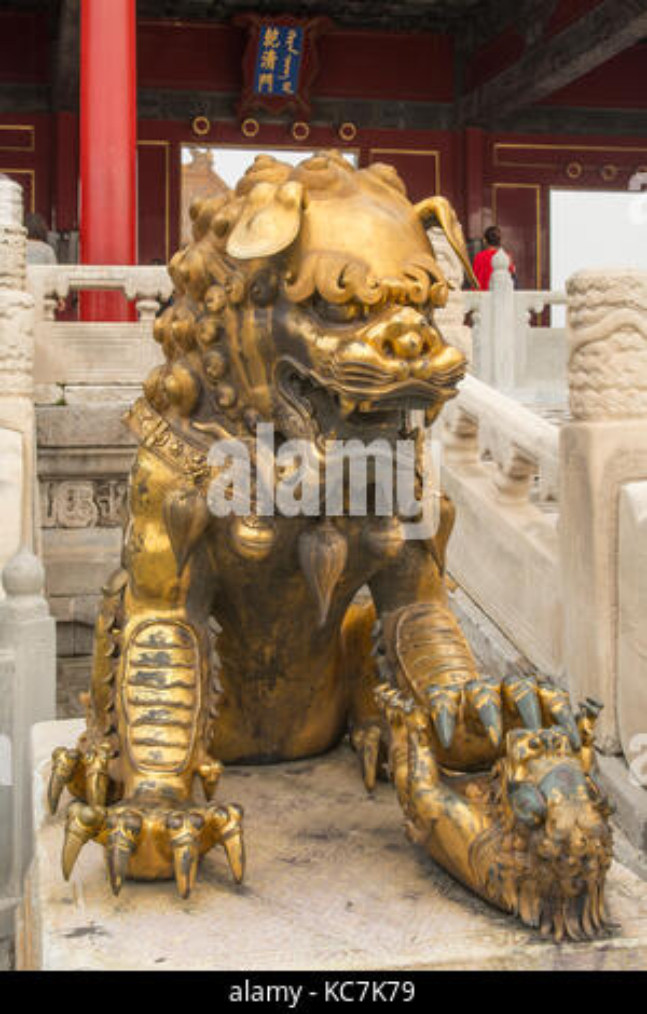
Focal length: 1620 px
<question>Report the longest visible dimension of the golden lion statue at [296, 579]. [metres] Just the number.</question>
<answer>1.40</answer>
